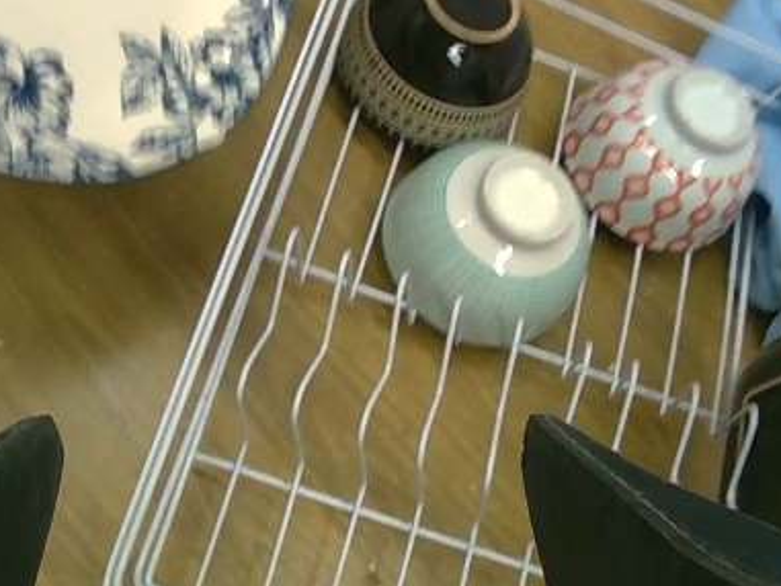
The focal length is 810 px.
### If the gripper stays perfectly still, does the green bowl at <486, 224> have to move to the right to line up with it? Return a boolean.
false

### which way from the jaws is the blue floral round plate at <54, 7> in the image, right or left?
left

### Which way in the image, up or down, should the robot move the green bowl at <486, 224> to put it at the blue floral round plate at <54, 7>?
up

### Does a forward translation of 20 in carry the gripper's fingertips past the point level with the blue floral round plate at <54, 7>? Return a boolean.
true

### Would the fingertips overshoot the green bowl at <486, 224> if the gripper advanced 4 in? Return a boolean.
false

